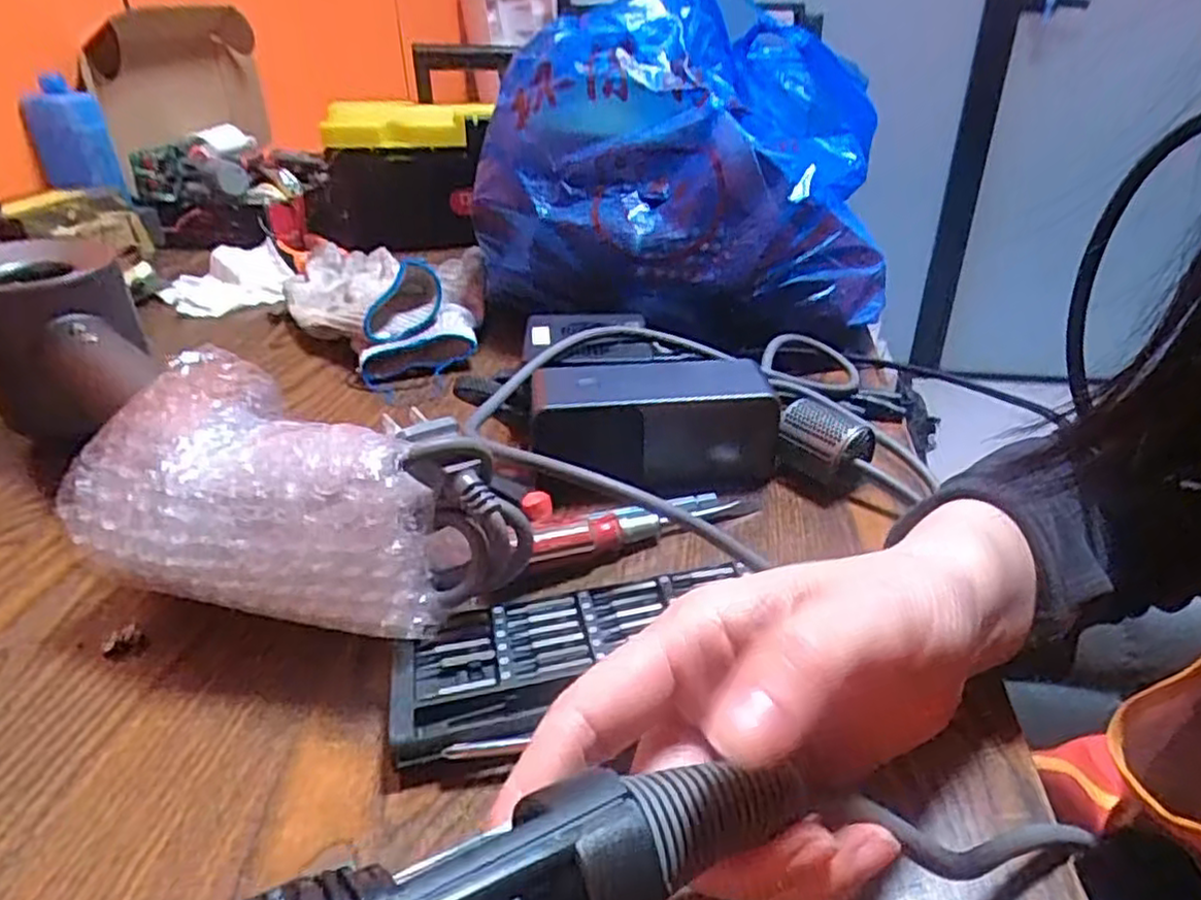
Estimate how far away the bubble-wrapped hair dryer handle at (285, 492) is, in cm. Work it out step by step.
Opposite edges: (88, 441), (446, 617)
Real size ≈ 15.7 cm
Size in the image = √((446 - 88)² + (617 - 441)²) = 399 px
Focal length ≈ 730 px
Depth = focal length × real size / size in the image = 730 × 15.7 / 399 = 28.7 cm
